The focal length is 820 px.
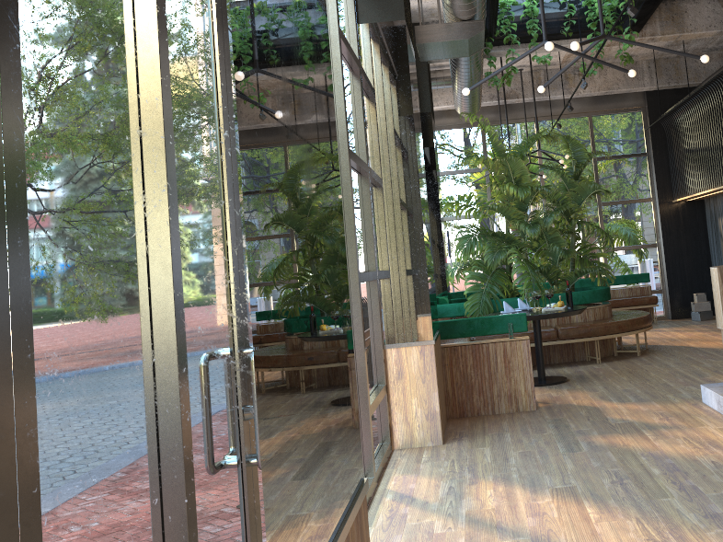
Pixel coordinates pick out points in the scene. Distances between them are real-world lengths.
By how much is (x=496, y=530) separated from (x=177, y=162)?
333 centimetres

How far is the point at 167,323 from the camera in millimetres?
1363

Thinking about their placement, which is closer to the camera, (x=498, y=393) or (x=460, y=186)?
(x=498, y=393)

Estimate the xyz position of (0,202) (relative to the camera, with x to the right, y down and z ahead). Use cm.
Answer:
(-57, -11, 138)

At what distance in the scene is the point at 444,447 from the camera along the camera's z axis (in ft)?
20.2

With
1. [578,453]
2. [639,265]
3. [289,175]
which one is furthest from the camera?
[639,265]

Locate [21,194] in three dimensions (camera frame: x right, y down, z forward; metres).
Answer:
(-0.54, -0.13, 1.39)

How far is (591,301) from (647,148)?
16.9ft

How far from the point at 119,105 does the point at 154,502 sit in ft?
2.07

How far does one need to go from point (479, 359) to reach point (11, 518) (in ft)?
19.9

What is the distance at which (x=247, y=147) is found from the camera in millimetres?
1396

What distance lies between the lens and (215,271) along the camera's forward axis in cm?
135

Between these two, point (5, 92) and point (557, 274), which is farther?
point (557, 274)

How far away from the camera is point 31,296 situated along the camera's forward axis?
1.39 m

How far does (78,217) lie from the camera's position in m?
1.38

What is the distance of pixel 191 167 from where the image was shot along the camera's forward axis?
1.36m

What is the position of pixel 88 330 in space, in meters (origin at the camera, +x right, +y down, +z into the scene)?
(-0.43, 0.09, 1.38)

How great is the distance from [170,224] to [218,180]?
0.34ft

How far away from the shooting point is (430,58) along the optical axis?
25.5ft

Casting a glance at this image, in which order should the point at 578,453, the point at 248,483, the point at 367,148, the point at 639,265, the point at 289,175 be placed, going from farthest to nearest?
the point at 639,265, the point at 367,148, the point at 578,453, the point at 289,175, the point at 248,483

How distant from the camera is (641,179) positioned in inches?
549

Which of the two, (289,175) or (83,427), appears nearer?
(83,427)

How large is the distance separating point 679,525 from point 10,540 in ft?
10.9
